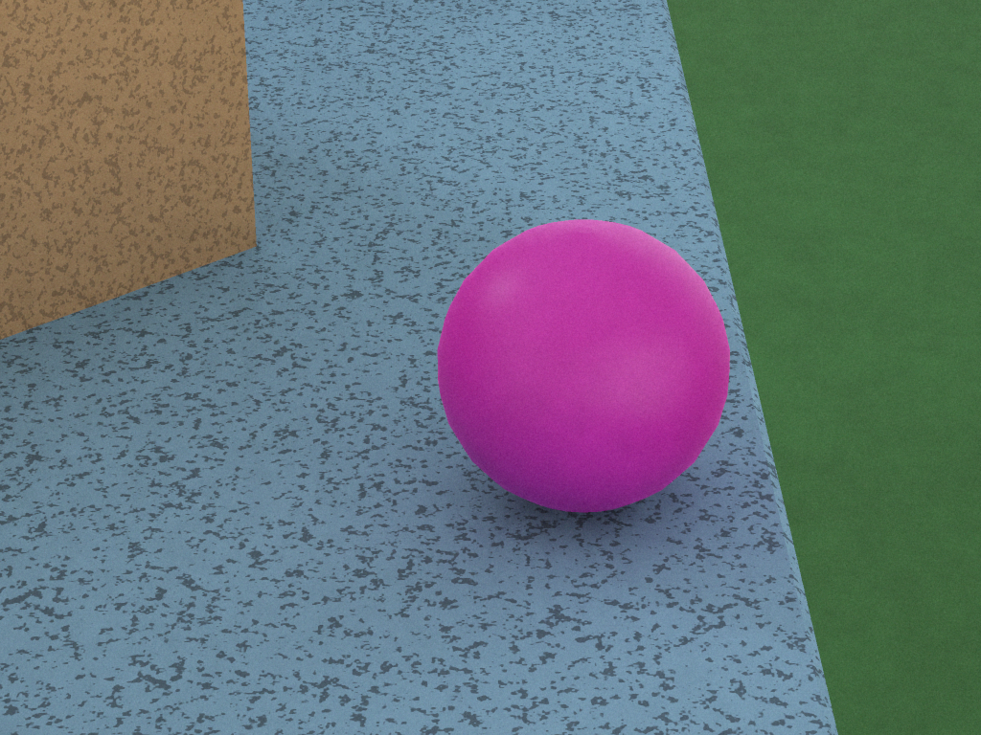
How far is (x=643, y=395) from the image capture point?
0.44 meters

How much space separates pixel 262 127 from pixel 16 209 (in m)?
0.14

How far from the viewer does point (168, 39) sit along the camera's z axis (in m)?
0.56

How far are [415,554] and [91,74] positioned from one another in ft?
0.50

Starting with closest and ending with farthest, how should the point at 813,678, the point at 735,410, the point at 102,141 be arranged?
the point at 813,678 < the point at 735,410 < the point at 102,141

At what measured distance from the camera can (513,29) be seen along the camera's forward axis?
2.455 ft

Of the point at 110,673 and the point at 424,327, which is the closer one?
the point at 110,673

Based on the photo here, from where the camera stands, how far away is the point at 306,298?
568 millimetres

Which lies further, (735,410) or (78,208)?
(78,208)

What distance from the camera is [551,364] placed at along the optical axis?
44.2 centimetres

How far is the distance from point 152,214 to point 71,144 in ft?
0.10

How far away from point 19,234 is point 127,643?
0.14 metres

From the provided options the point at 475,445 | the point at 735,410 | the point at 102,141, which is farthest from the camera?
the point at 102,141

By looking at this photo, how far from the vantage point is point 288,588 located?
17.74 inches

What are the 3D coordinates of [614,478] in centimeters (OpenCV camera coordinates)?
(2.3, 2.1, 45.1)

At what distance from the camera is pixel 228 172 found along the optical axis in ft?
1.91

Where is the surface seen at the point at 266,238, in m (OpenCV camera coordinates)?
(-0.056, -0.032, 0.601)

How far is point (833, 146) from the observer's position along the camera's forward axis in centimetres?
319.7

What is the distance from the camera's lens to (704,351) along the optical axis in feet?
1.48

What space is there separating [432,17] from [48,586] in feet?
1.14

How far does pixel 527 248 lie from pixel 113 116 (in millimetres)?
139

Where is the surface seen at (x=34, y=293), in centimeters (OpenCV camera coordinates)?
(-10.4, -1.7, 55.2)

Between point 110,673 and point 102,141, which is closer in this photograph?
point 110,673
